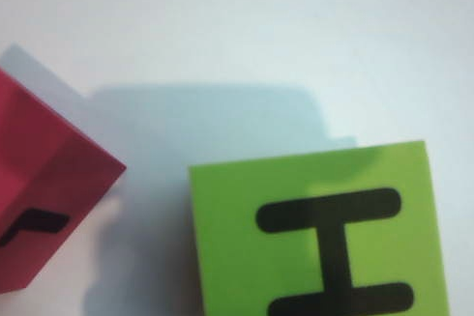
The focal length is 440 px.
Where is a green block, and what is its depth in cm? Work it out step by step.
Pixel: (324, 267)
Edge pixels: (202, 285), (441, 256)
Size in pixels = sqrt((441 - 202)**2 + (285 - 256)**2) = 241 px
Real size ~ 5.2 cm
Distance = focal length * real size / size in pixels = 440 * 5.2 / 241 = 9.5 cm
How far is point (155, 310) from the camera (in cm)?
14.2
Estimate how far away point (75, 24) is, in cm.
15.6
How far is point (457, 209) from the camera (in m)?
0.148
